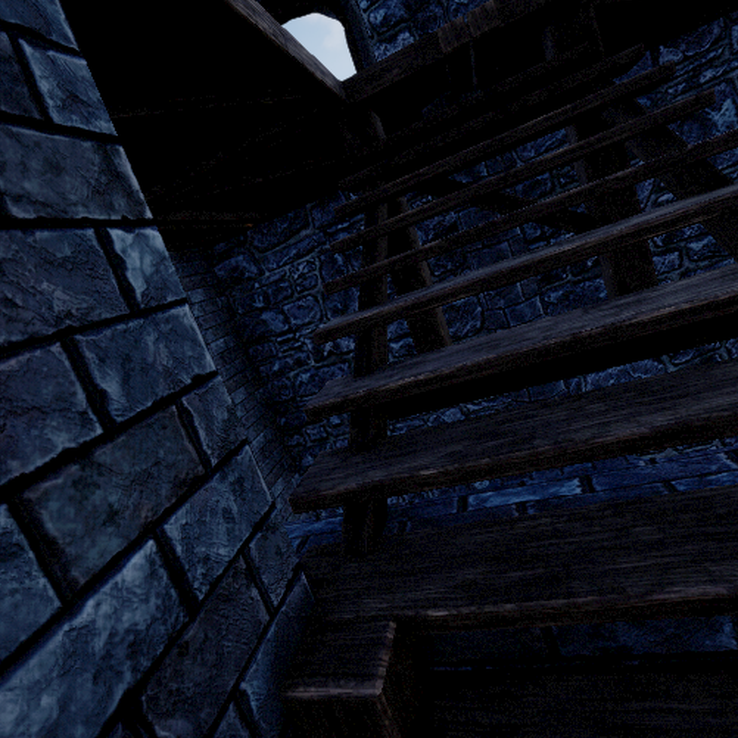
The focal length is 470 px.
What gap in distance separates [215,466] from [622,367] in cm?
604

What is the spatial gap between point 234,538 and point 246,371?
241 inches

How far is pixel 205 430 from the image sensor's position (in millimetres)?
1036

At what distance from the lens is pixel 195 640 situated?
855mm

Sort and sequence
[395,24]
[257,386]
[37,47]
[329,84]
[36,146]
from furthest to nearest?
[257,386] → [395,24] → [329,84] → [37,47] → [36,146]

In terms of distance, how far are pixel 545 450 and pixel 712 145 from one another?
144 centimetres

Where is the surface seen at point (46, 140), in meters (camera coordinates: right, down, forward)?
(-0.60, -0.42, 0.83)

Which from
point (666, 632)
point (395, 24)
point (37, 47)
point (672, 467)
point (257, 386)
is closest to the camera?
point (37, 47)

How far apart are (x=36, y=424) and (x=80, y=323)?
0.67 feet

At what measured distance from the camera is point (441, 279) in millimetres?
6180

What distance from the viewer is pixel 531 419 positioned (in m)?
1.47

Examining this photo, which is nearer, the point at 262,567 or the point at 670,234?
the point at 262,567

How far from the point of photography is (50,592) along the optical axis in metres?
0.64

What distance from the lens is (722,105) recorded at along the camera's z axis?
5.05 metres

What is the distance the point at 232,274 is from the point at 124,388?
6.34 metres

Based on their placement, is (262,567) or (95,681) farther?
(262,567)

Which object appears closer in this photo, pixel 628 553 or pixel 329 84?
pixel 628 553

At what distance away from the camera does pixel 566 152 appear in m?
2.24

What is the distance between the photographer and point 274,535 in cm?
118

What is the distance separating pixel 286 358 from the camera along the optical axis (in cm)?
702

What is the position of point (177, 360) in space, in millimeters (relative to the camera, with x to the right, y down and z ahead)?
(-424, -19, 1010)

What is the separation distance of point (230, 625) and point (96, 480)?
429 mm

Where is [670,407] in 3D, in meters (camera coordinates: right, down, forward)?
(0.77, 0.10, 1.26)
